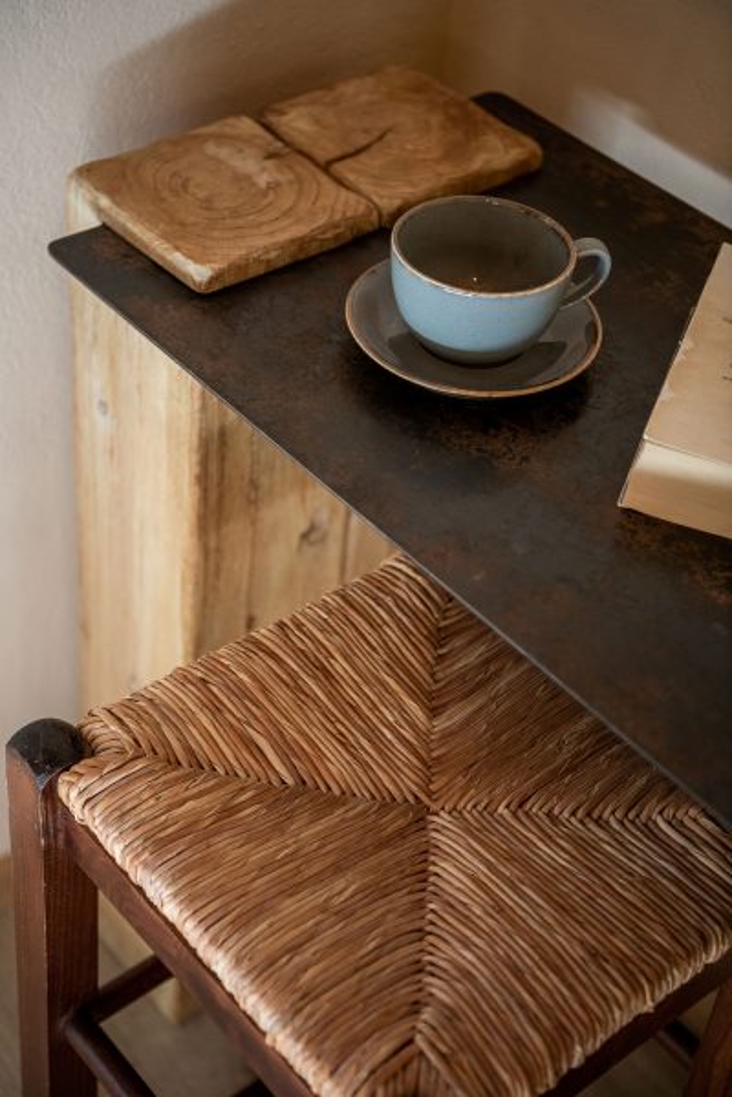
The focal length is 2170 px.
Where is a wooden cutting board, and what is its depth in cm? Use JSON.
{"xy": [299, 176], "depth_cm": 139.8}
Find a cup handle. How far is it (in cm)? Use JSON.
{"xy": [593, 276], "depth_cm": 129.1}
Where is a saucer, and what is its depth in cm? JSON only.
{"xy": [469, 379], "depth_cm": 126.2}
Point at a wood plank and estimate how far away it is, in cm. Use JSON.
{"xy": [222, 203], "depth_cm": 136.6}
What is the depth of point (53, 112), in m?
1.402
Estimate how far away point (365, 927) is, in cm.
118.3
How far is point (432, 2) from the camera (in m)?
1.602
